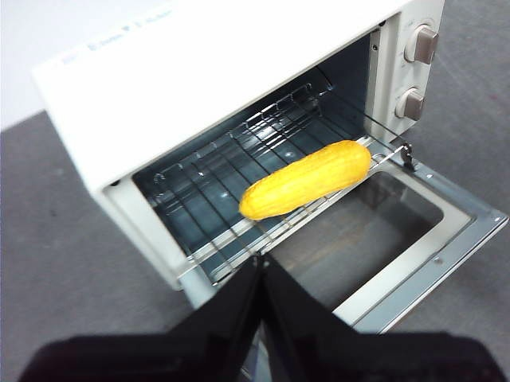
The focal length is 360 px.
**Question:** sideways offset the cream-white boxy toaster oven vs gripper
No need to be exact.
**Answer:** Left: 6cm.

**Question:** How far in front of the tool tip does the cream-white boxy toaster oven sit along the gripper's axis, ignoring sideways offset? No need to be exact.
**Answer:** 18cm.

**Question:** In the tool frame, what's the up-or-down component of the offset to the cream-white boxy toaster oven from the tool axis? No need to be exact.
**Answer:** Up: 3cm.

